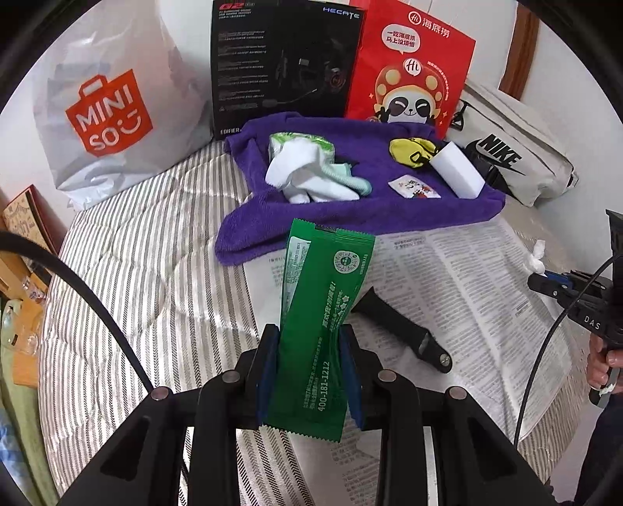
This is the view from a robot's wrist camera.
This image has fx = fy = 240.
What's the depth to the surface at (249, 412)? 6.4 cm
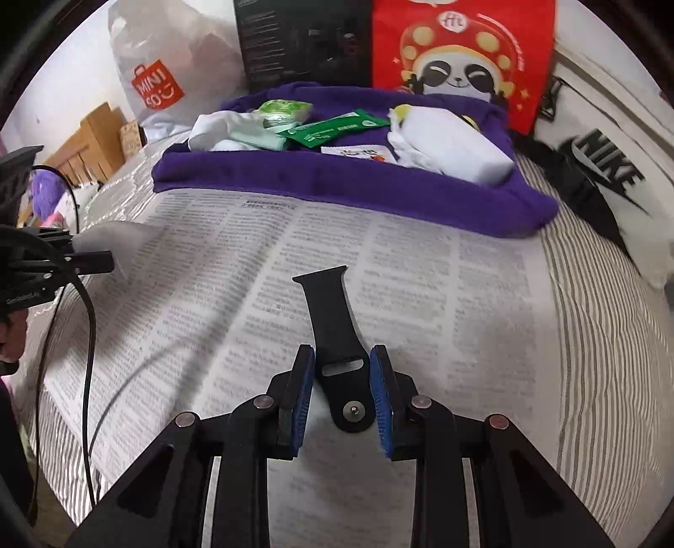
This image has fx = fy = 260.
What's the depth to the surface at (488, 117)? 23.2 cm
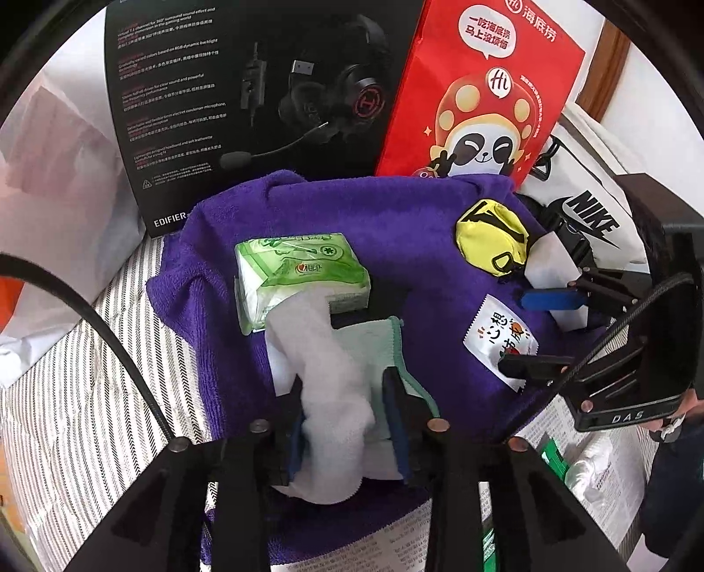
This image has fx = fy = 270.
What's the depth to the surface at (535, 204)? 29.9 cm
